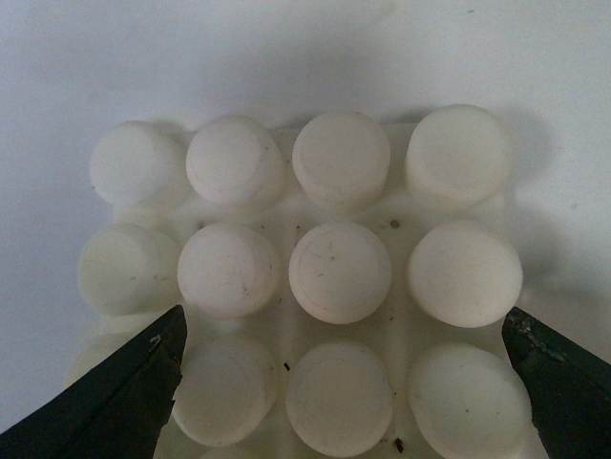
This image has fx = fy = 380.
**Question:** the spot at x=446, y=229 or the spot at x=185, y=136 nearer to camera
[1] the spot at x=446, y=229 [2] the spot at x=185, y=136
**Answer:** 1

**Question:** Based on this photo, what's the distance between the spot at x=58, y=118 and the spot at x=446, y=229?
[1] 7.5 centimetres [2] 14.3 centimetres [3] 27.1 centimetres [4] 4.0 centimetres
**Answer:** 2

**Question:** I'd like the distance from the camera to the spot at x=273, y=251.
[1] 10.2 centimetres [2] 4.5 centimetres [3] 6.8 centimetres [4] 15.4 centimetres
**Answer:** 1

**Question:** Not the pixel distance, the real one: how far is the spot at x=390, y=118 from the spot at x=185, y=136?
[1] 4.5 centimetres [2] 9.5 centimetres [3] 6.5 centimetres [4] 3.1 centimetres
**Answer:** 3

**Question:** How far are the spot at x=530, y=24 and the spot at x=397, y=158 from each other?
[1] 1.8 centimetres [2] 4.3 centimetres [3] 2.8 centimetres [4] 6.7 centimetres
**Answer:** 4

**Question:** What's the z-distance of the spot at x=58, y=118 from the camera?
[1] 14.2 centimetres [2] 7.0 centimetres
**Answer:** 1

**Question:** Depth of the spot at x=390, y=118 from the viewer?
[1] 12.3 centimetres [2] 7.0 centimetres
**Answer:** 1

